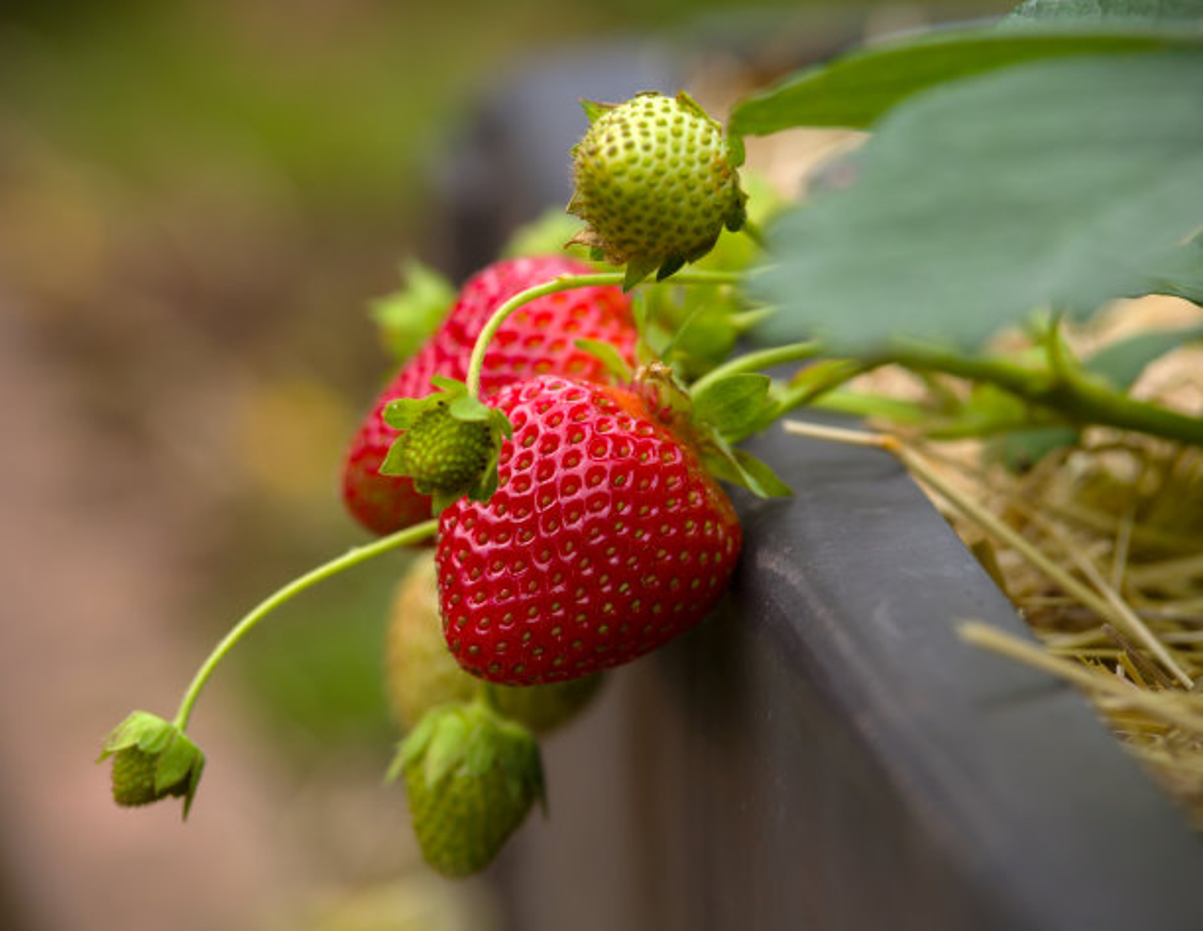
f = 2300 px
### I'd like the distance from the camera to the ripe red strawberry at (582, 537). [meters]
The ripe red strawberry at (582, 537) sits about 0.253 meters away.

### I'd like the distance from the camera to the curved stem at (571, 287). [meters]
The curved stem at (571, 287) sits about 0.258 meters away.

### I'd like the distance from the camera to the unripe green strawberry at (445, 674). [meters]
The unripe green strawberry at (445, 674) sits about 0.295 meters away.

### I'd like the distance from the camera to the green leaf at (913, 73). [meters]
The green leaf at (913, 73) sits about 0.235 meters away.

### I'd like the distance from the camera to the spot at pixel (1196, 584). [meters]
The spot at pixel (1196, 584) sits about 0.298 meters away.

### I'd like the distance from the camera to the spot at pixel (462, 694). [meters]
The spot at pixel (462, 694) sits about 0.295 meters away.

